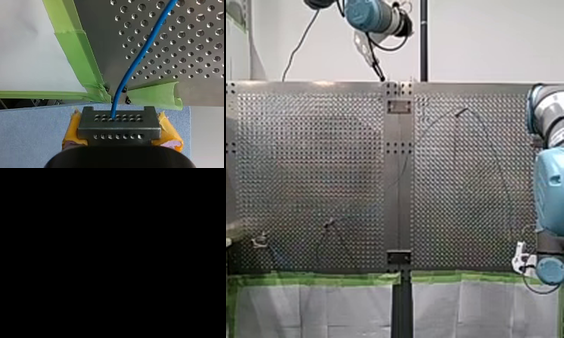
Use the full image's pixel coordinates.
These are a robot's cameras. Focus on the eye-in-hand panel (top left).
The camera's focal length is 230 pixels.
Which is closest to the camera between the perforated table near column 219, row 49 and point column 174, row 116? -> The perforated table near column 219, row 49.
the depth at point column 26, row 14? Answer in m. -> About 0.299 m.
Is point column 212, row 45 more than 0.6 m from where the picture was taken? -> No.
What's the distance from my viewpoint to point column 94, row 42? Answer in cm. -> About 30.7 cm.
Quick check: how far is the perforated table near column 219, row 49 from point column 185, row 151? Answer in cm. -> About 28.5 cm.
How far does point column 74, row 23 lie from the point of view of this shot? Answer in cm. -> About 29.1 cm.
